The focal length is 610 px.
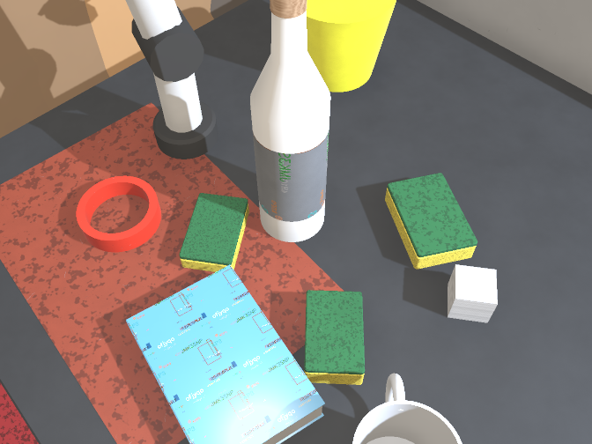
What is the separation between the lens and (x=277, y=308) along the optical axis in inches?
25.75

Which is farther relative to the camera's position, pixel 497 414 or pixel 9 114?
pixel 9 114

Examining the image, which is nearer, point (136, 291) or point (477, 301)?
point (477, 301)

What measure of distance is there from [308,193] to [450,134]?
0.859 ft

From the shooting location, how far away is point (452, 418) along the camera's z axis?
587mm

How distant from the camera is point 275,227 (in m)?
0.690

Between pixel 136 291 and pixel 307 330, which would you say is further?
pixel 136 291

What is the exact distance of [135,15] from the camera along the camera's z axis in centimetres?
62.5

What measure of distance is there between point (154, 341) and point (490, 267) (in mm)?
369

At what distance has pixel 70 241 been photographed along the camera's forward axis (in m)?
0.706

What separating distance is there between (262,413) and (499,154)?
448mm

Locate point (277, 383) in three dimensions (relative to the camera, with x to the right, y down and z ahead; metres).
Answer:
(-0.017, 0.151, 0.570)

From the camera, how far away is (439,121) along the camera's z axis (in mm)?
818

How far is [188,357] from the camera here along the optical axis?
0.585m

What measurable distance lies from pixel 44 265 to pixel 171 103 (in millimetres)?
240

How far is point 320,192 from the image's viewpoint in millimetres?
656

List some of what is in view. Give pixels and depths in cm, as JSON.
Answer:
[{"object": "sponge", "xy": [430, 221], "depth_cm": 68.4}, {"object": "bottle", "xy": [291, 129], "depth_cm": 55.8}, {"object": "mug", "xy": [403, 421], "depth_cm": 53.6}]

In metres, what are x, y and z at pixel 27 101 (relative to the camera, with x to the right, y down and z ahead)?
(-0.417, -0.187, 0.927)
